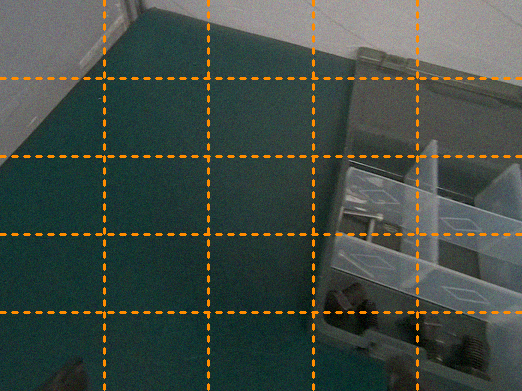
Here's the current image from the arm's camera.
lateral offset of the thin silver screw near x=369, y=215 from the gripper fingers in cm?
right by 13.4 cm
